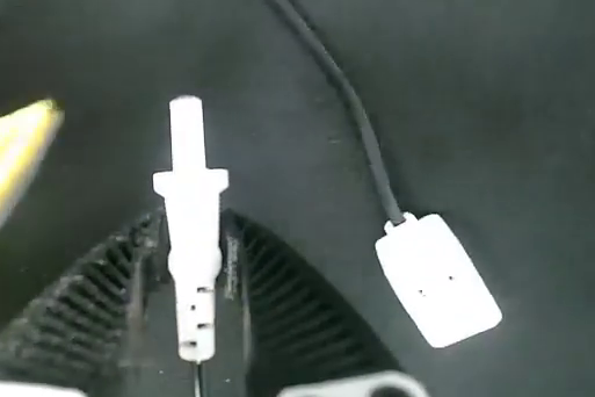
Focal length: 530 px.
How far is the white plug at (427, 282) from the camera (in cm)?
19.4
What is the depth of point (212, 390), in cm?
24.8
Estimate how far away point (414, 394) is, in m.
0.08
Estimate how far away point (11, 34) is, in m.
0.18
